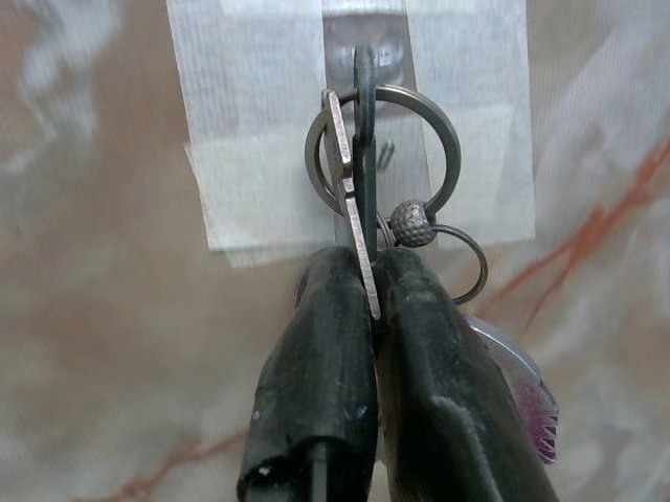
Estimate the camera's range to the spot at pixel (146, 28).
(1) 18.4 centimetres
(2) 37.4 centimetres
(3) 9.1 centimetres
3
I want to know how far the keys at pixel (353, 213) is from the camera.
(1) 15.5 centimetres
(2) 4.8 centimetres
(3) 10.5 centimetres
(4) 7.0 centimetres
3
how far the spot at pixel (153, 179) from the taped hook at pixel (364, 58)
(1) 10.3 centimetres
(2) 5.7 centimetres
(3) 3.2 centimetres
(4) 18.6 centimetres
2
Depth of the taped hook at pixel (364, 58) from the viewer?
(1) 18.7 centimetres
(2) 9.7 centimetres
2
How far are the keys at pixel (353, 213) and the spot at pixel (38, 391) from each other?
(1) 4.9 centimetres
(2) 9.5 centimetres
2
